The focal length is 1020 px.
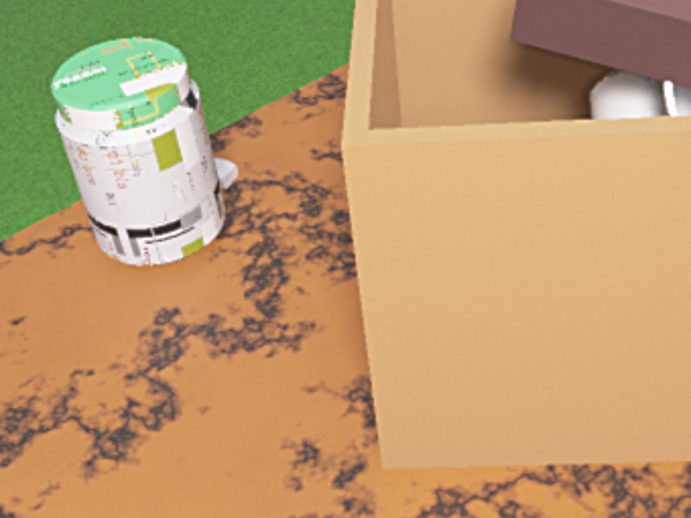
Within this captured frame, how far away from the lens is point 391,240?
349 millimetres

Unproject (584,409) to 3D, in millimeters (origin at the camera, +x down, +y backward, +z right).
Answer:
(60, -404, 95)

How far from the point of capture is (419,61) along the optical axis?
520mm

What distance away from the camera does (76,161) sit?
1.668 feet

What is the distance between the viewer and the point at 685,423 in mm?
406

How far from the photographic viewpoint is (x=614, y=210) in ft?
1.10

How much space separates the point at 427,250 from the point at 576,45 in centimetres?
11.7

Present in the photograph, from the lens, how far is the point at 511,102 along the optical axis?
1.751 feet

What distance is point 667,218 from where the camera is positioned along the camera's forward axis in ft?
1.10

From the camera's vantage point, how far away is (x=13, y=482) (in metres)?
0.45

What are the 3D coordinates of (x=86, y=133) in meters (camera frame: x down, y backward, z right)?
(-0.061, -0.493, -0.124)

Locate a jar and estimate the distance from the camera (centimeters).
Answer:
[139,151], 49.3 centimeters
